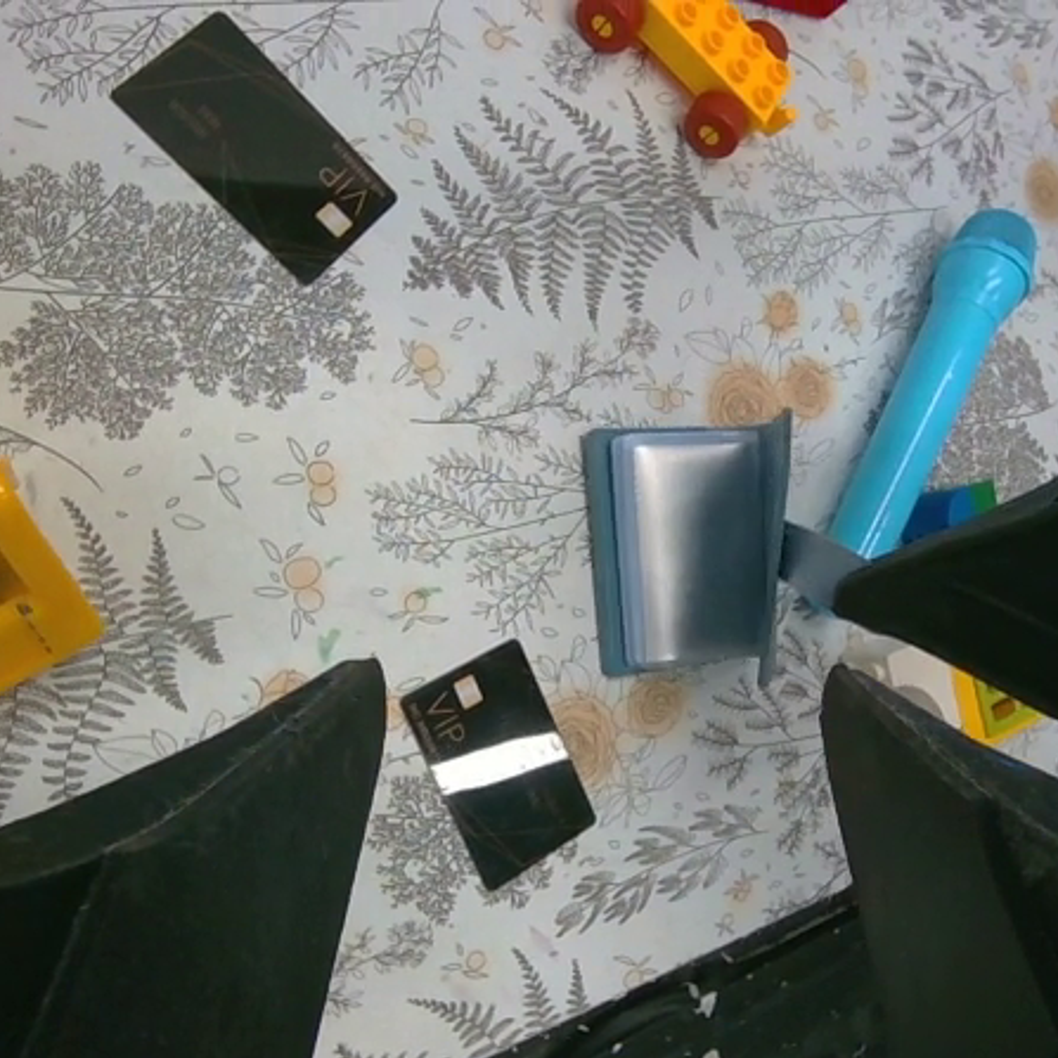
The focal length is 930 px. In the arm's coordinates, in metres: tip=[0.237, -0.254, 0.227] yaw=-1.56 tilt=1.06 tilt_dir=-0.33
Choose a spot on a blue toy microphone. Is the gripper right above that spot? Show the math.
Blue toy microphone: pixel (985, 271)
Going straight down, the gripper lands at: (298, 671)
Error right in the image ≈ 0.314 m
Error up in the image ≈ 0.200 m
Image right, in the arm's axes = (cos(yaw), sin(yaw)) = (cos(-1.56), sin(-1.56)) = (0.011, -1.000)
Image up, in the arm's axes = (-sin(yaw), cos(yaw)) = (1.000, 0.011)
Move = error right × image right + error up × image up = 0.314 × (0.011, -1.000) + 0.200 × (1.000, 0.011) = (0.203, -0.312) m
New position = tip + move = (0.237, -0.254) + (0.203, -0.312) = (0.440, -0.566) m
Distance to move = √(0.203² + (-0.312)²) = 0.372 m
Lined up (within 0.02 m)? 0.372 ≥ 0.02, so no
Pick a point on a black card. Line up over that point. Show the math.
Black card: pixel (211, 100)
Going straight down, the gripper lands at: (298, 671)
Error right in the image ≈ -0.039 m
Error up in the image ≈ 0.199 m
Image right, in the arm's axes = (cos(yaw), sin(yaw)) = (cos(-1.56), sin(-1.56)) = (0.011, -1.000)
Image up, in the arm's axes = (-sin(yaw), cos(yaw)) = (1.000, 0.011)
Move = error right × image right + error up × image up = -0.039 × (0.011, -1.000) + 0.199 × (1.000, 0.011) = (0.199, 0.041) m
New position = tip + move = (0.237, -0.254) + (0.199, 0.041) = (0.436, -0.213) m
Distance to move = √(0.199² + 0.041²) = 0.203 m
Already lined up (within 0.02 m)? 0.203 ≥ 0.02, so no
